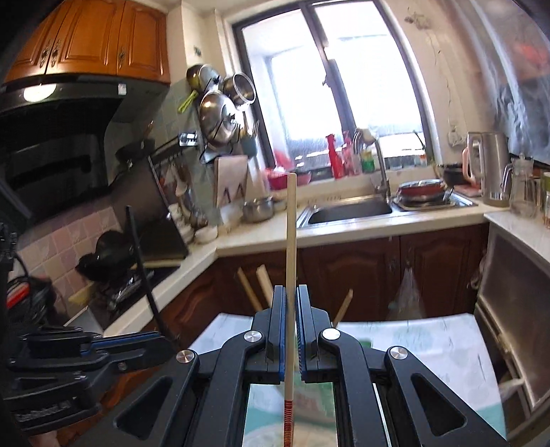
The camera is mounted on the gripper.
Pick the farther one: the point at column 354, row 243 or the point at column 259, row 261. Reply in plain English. Between the point at column 354, row 243 and the point at column 259, row 261, the one lying at greater depth is the point at column 259, row 261.
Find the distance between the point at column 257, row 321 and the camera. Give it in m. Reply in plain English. From the viewpoint of this photo, the point at column 257, row 321 is 0.092 metres away.
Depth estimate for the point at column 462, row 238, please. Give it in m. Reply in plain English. From the viewpoint of this photo, the point at column 462, row 238 is 0.734 metres away.
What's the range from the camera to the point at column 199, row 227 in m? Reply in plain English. Relative to the camera, the point at column 199, row 227 sits at a depth of 1.405 metres.
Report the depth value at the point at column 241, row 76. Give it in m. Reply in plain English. Looking through the camera, the point at column 241, row 76 is about 1.617 metres away.
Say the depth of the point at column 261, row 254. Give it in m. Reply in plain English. The point at column 261, row 254 lies at roughly 1.113 metres from the camera.
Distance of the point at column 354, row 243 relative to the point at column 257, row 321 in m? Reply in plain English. The distance of the point at column 257, row 321 from the point at column 354, row 243 is about 0.922 metres.
